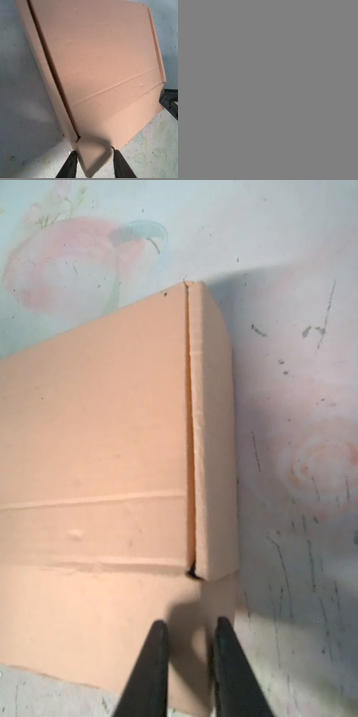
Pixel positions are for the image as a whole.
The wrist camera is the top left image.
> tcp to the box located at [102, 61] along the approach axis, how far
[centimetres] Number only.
3.5
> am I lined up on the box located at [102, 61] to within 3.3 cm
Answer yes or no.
no
